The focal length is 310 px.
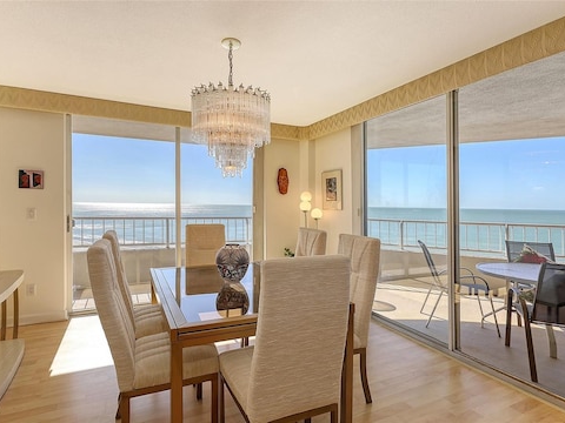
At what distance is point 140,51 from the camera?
7.58ft

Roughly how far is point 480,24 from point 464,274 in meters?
1.92

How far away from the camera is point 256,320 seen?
155 cm

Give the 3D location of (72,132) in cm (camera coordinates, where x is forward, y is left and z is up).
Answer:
(341, 243, 92)

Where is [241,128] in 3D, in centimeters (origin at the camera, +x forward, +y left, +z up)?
(218, 29, 58)

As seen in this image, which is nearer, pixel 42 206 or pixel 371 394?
pixel 371 394

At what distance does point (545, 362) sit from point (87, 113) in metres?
4.61

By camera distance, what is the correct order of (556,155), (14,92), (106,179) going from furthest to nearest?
(106,179) > (14,92) > (556,155)

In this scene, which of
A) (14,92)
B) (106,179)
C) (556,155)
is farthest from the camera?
(106,179)

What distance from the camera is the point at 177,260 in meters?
3.95

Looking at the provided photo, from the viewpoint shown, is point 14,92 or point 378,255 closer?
point 378,255

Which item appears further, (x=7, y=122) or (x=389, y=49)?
(x=7, y=122)

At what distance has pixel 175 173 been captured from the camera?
3.92m

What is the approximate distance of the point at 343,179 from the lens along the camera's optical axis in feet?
13.7

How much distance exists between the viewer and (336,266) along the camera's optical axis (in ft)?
4.35

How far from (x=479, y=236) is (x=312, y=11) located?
7.33 ft

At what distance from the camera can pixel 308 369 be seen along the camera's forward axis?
138 centimetres

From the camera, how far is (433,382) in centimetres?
233

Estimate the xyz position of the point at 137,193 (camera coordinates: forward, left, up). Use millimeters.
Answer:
(3723, 1804, 224)

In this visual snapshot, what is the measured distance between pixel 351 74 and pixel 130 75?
201cm

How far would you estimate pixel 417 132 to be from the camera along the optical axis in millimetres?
3331

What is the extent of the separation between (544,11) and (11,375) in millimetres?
4129

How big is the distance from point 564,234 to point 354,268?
1.47 meters
